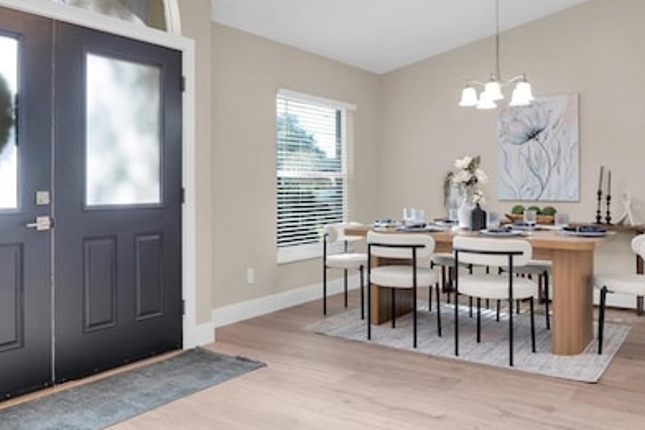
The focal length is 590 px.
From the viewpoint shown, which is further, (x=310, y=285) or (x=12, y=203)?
(x=310, y=285)

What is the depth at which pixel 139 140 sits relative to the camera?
395cm

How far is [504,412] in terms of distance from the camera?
3.21 metres

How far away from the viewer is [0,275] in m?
3.21

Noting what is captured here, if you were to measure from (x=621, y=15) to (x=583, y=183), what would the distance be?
1658 millimetres

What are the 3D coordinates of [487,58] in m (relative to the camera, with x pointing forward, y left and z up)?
(6.47, -1.83, 1.73)

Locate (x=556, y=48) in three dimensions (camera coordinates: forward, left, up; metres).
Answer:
(6.03, -2.41, 1.71)

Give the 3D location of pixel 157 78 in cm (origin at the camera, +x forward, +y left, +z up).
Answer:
(404, 117, 96)

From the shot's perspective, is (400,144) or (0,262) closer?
(0,262)

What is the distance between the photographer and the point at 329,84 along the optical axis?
250 inches

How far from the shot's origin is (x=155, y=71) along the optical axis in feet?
13.2

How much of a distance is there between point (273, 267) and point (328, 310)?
658mm

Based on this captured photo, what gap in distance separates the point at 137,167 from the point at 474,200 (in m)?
2.66

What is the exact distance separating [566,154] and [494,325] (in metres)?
2.08

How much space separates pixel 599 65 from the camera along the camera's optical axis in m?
5.81

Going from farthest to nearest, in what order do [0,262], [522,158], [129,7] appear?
1. [522,158]
2. [129,7]
3. [0,262]

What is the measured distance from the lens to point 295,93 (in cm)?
582

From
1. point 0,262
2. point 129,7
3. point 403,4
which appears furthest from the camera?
point 403,4

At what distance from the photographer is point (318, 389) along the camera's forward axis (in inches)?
139

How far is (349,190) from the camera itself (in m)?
6.75

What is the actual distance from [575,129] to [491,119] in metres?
0.88

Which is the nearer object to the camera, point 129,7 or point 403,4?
point 129,7

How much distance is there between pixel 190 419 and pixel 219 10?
10.5 feet
